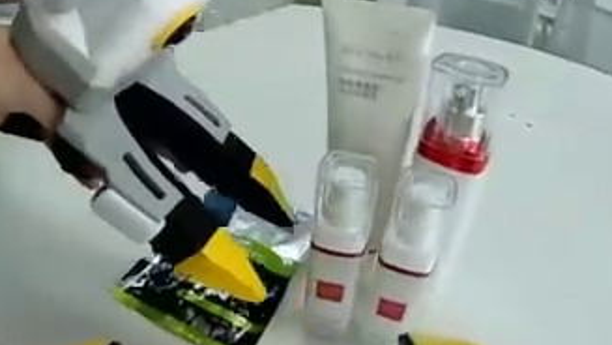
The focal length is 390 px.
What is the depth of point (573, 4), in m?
1.327
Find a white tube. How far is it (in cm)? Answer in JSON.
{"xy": [378, 44], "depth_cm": 18.9}
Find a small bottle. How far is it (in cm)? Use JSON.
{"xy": [345, 205], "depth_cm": 17.3}
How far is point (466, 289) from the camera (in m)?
0.253
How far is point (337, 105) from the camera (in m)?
0.215
